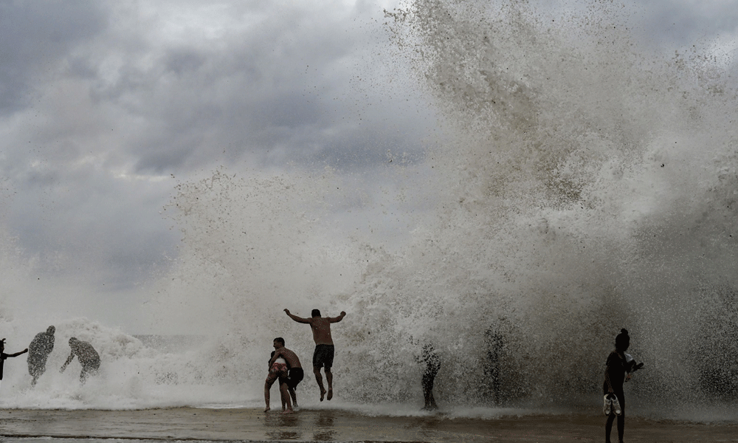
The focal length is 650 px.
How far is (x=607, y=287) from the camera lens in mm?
11836

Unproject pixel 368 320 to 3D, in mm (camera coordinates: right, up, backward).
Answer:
(-8, -2070, -13547)

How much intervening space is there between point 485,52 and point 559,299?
653 cm

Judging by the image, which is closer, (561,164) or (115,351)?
(561,164)

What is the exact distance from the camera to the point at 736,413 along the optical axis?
35.3 feet

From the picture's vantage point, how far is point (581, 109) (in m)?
14.5

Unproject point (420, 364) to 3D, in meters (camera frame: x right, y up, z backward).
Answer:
(0.95, -2.64, -12.02)

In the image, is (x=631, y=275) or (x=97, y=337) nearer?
(x=631, y=275)

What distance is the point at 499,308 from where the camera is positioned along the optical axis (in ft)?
39.5

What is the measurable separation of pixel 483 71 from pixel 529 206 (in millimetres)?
4119

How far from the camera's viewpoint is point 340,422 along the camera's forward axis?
10102mm

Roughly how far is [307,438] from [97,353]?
1101 cm

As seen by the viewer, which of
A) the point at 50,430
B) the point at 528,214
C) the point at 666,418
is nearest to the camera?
the point at 50,430

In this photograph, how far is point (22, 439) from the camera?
26.7 feet

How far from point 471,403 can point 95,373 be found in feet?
29.9

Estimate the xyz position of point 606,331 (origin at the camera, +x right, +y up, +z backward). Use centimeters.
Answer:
(439, -203, -1202)

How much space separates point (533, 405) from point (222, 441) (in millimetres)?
6346

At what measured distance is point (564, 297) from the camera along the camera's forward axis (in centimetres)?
1186

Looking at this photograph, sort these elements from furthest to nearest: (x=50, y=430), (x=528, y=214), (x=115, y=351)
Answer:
1. (x=115, y=351)
2. (x=528, y=214)
3. (x=50, y=430)

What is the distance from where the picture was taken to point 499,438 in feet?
27.6

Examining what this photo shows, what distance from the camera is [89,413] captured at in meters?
11.9

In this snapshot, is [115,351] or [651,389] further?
[115,351]

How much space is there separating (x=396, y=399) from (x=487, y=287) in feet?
9.13
